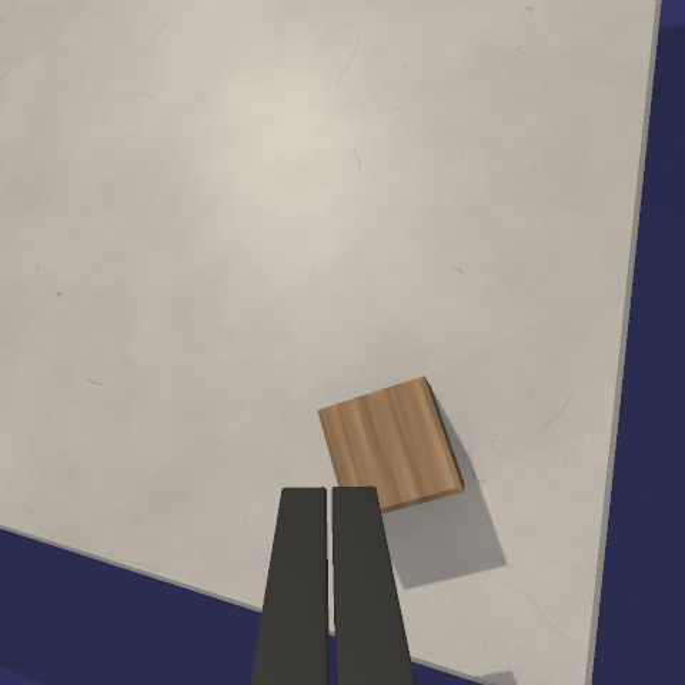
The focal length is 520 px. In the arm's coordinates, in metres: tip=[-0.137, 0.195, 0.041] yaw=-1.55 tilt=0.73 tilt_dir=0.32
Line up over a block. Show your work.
Block: at (393, 445)
Where the gripper would land if it went straight down: (364, 500)
Gap right in the image ≈ 0.007 m
Gap up in the image ≈ 0.013 m
Image right, in the arm's axes = (cos(yaw), sin(yaw)) = (cos(-1.55), sin(-1.55)) = (0.021, -1.000)
Image up, in the arm's axes = (-sin(yaw), cos(yaw)) = (1.000, 0.021)
Move = gap right × image right + gap up × image up = 0.007 × (0.021, -1.000) + 0.013 × (1.000, 0.021) = (0.013, -0.007) m
Target = tip + move = (-0.137, 0.195) + (0.013, -0.007) = (-0.124, 0.188) m
Length of the move = √(0.013² + (-0.007)²) = 0.015 m
Lined up before the move (within 0.02 m)? 0.015 < 0.02, so yes
